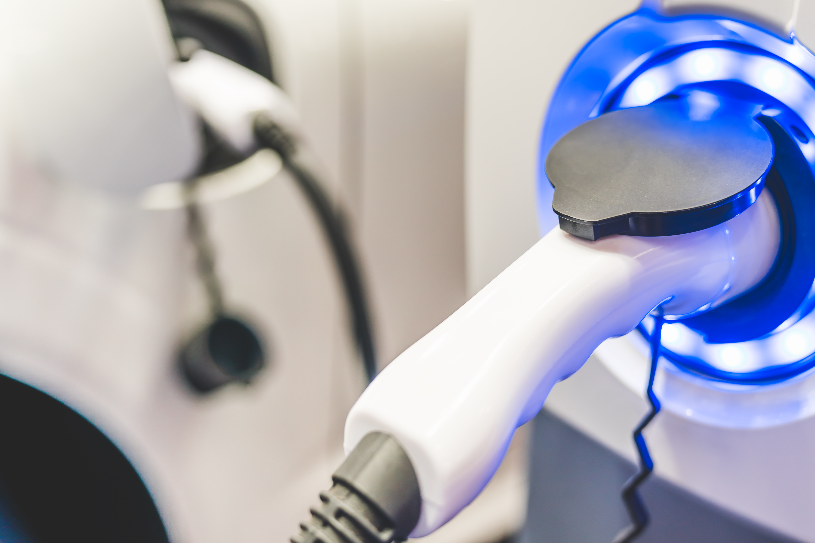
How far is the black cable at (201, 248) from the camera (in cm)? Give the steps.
Edges: (185, 181), (219, 316)
Real span ≈ 12.6 cm
Span in pixels = √((219 − 185)² + (316 − 181)²) = 139 px
Focal length ≈ 1110 px
Depth = focal length × real span / span in pixels = 1110 × 12.6 / 139 = 100.6 cm
